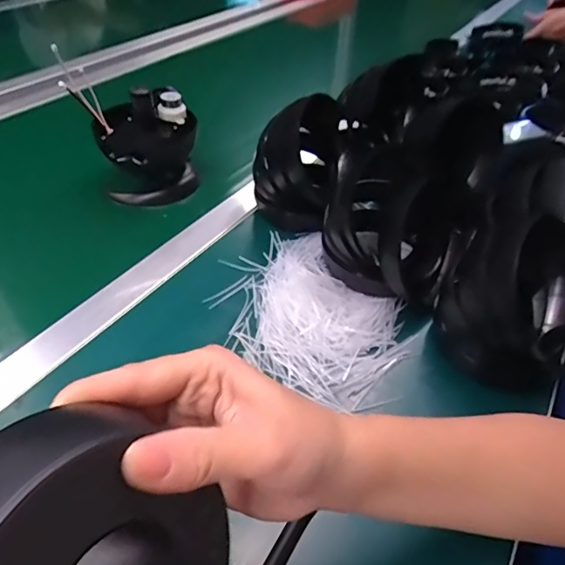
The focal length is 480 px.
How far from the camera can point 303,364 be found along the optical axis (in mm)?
400

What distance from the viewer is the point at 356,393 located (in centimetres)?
38.7

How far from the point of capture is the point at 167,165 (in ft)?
1.940

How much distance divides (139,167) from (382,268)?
31.1cm

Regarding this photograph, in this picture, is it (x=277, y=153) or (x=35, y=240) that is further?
(x=35, y=240)

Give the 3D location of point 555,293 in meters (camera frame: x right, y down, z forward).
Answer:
(0.225, 0.009, 0.398)

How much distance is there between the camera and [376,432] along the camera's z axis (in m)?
0.221

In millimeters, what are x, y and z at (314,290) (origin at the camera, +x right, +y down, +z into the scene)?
(30, 8, 456)

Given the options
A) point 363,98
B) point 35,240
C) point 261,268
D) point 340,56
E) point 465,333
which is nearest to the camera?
point 465,333

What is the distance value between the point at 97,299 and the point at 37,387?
10.8cm

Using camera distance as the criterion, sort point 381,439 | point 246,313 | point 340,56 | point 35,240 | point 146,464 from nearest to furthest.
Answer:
point 146,464
point 381,439
point 246,313
point 35,240
point 340,56

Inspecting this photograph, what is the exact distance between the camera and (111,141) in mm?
554

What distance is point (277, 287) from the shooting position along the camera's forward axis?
464 millimetres

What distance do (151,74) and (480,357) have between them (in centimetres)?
142.1

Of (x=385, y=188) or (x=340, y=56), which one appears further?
(x=340, y=56)

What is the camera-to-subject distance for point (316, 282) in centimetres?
47.0

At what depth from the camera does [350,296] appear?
458mm

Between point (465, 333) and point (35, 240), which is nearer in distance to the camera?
point (465, 333)

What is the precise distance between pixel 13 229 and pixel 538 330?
2.620 ft

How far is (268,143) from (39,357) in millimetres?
293

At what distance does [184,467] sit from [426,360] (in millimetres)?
310

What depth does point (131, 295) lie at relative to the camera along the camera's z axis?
18.06 inches

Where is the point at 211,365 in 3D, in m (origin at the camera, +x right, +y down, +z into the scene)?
(-0.029, 0.033, 0.194)
